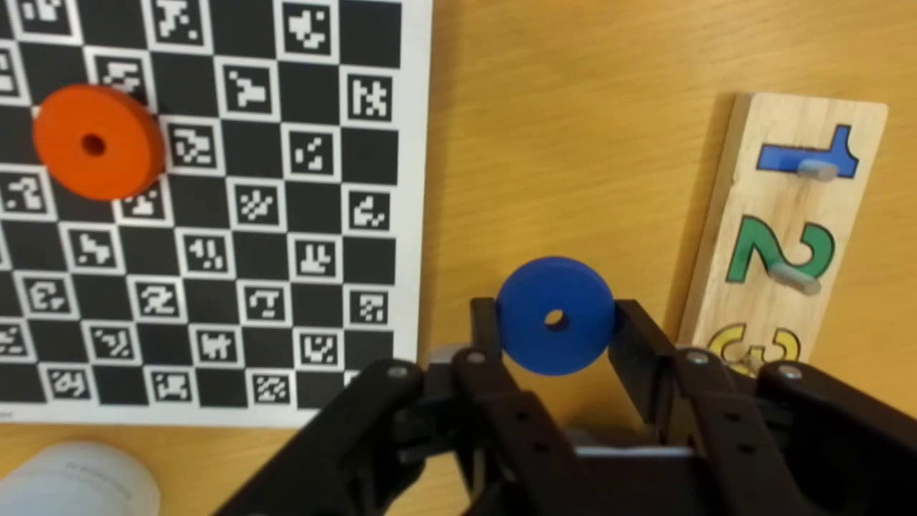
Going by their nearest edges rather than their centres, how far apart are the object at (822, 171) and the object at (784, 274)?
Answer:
3.4 cm
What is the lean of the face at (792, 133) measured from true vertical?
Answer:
88°
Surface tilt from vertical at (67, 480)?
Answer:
2°
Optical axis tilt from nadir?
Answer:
18°
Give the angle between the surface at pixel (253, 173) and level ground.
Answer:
4°
